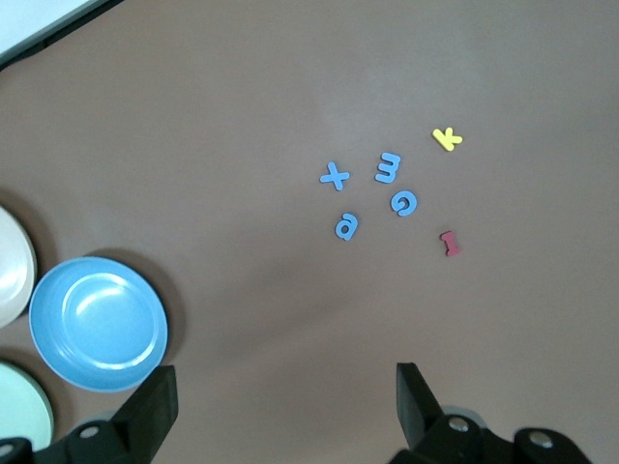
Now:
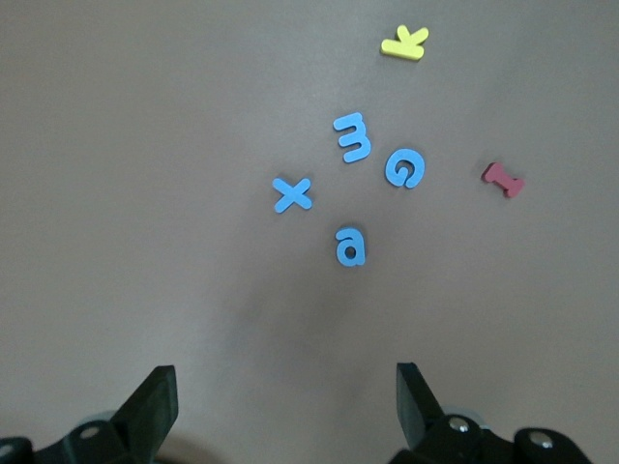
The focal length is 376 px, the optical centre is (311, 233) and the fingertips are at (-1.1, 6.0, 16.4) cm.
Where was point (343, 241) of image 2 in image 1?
[345, 220]
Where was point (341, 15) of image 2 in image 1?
[424, 100]
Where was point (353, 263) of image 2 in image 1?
[342, 236]
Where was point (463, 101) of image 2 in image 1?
[457, 188]
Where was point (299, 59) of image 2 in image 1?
[387, 107]
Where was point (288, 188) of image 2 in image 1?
[335, 171]
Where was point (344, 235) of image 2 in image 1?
[348, 217]
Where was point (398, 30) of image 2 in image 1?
[447, 129]
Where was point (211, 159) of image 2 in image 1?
[303, 127]
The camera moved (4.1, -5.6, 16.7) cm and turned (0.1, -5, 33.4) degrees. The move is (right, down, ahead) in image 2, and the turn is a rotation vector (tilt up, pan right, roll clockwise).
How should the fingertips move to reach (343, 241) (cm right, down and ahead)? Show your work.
Match in image 1: (345, 220)
Lens distortion: small
Without the rotation = (345, 220) rotated by (-0.1, 5, -33.4) degrees = (364, 194)
Shift in y = 194 − 241 = -47 px
Pixels from centre = 194 − 233 = -39 px
Depth = (focal length × move down − pixels from centre × move ahead) / shift = (376 × (-5.6) − (-39) × 16.7) / (-47) = (-2105.6 − (-651.3)) / (-47) = -1454.3 / (-47) = 30.9 cm
Right of the camera = (x − centre x) × depth / focal length = (343 − 311) × 30.9 / 376 = 2.6 cm
Down from the camera = (y − centre y) × depth / focal length = (241 − 233) × 30.9 / 376 = 0.7 cm
Offset = (right, down, depth) − fingertips = (2.6, 0.7, 30.9) − (-1.1, 6.0, 16.4) = (3.7, -5.3, 14.5) cm
Between the fingers? no
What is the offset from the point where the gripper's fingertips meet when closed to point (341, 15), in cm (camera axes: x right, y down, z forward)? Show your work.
Match in image 1: (424, 100)
Lens distortion: small
Without the rotation = (424, 100) rotated by (-0.1, 5, -33.4) degrees = (364, 48)
Shift in y = 48 − 15 = 33 px
Pixels from centre = 48 − 233 = -185 px
Depth = (focal length × move down − pixels from centre × move ahead) / shift = (376 × (-5.6) − (-185) × 16.7) / 33 = (-2105.6 − (-3089.5)) / 33 = 983.9 / 33 = 29.8 cm
Right of the camera ≈ 2.4 cm
Down from the camera ≈ -17.5 cm
Offset = (right, down, depth) − fingertips = (2.4, -17.5, 29.8) − (-1.1, 6.0, 16.4) = (3.5, -23.5, 13.4) cm
Between the fingers? no
